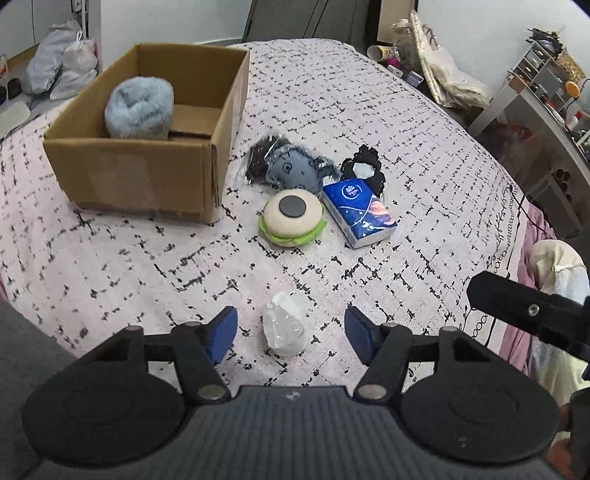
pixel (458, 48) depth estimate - 72.3 centimeters
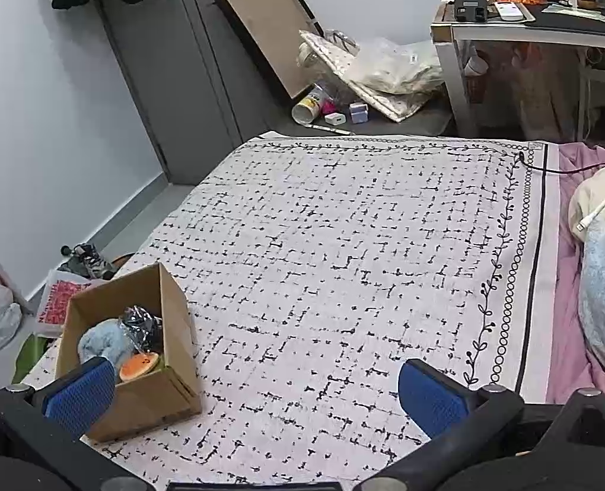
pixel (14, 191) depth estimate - 135.4 centimeters
